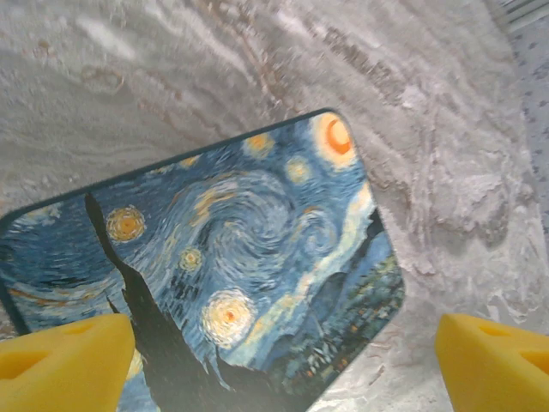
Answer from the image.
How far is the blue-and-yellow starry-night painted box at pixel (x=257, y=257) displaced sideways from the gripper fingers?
Left 0.9 cm
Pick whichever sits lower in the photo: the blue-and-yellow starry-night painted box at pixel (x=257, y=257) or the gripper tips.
The gripper tips
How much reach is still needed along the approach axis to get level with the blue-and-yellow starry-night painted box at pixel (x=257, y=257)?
Approx. 5.5 cm
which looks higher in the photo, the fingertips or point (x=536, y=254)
Point (x=536, y=254)
